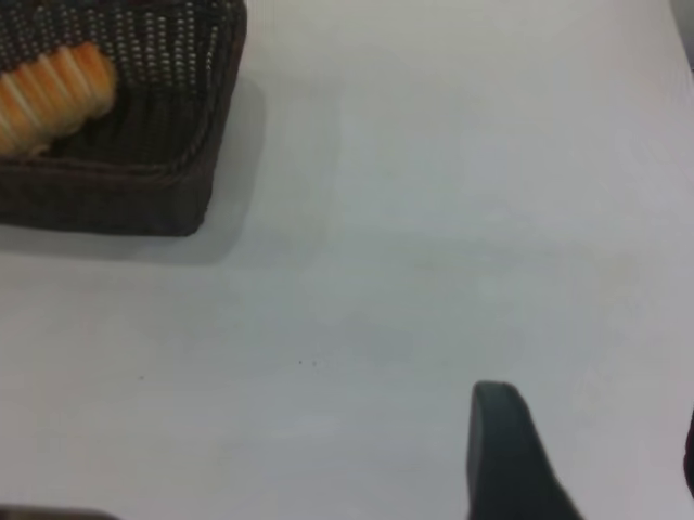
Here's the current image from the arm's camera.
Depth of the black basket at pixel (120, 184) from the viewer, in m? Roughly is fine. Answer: About 0.42 m
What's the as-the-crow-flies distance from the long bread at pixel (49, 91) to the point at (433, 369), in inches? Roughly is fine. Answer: About 14 in
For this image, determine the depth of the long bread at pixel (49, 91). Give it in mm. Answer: About 489 mm
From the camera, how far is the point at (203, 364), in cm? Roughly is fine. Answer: About 45 cm
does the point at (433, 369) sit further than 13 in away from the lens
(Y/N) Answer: Y
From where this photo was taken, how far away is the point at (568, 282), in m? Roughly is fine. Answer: About 0.49 m
